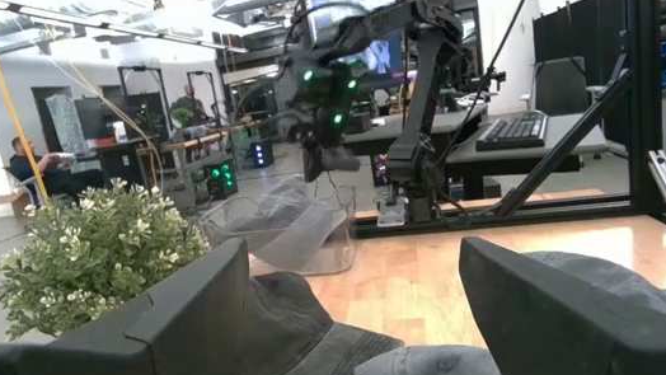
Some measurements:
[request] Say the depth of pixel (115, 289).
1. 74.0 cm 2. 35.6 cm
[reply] 2
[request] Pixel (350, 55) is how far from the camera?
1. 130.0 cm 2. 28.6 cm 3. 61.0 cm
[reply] 3
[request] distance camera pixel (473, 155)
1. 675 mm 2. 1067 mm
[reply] 2
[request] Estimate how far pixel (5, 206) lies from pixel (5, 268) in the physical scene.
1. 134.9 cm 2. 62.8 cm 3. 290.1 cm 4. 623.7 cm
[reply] 4
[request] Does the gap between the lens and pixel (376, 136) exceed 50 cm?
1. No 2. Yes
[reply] 2
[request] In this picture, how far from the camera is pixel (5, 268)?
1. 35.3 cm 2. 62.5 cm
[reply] 1
